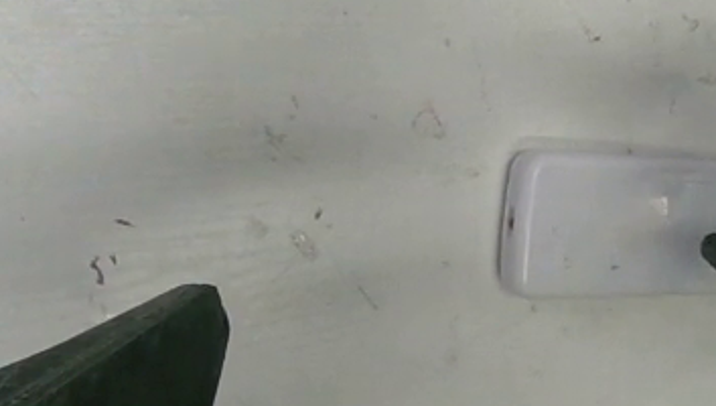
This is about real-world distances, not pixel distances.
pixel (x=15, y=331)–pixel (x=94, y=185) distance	0.048 meters
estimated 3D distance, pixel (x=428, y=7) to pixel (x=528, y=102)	0.051 meters
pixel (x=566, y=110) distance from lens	0.320 meters
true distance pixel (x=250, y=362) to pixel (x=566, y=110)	0.143 meters
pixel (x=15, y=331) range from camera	0.278 meters
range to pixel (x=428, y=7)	0.298 meters
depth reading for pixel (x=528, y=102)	0.314 meters
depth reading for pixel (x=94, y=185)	0.278 meters
